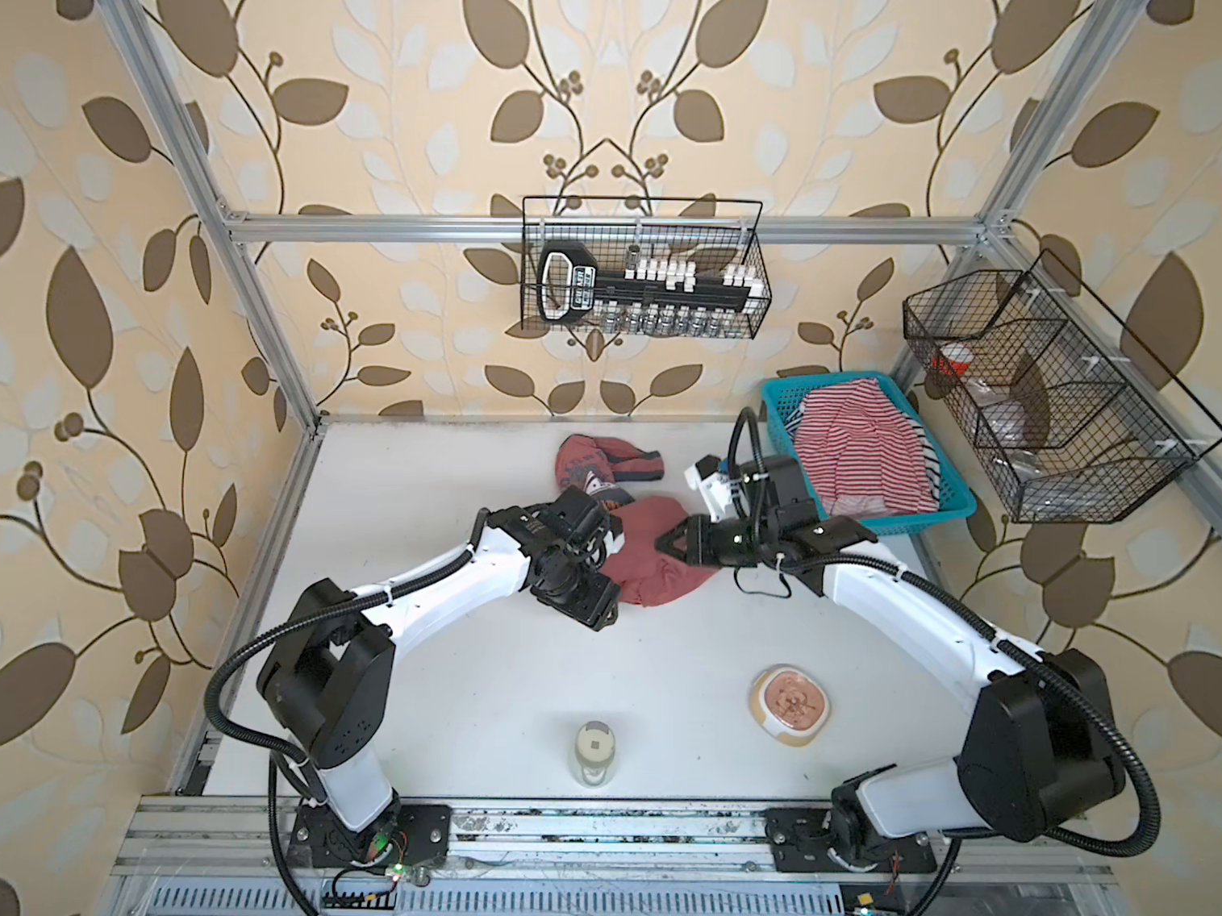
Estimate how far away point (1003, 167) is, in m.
0.88
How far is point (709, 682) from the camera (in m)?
0.88
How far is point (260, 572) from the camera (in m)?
1.06
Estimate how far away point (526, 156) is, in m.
0.86
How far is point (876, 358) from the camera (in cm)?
114.4
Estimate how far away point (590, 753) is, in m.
0.72
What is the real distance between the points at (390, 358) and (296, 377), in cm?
20.1
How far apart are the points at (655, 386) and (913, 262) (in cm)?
48.4
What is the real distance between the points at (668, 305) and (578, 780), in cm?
67.7
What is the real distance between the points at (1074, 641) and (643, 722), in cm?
59.1
